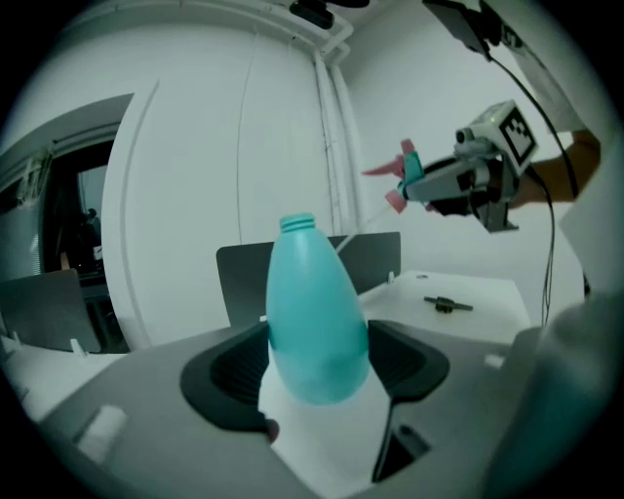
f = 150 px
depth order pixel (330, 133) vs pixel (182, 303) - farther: Pixel (330, 133)
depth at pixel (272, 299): 8 centimetres
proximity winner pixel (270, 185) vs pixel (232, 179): Pixel (232, 179)
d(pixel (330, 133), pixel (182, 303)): 109 centimetres
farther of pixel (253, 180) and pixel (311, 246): Pixel (253, 180)
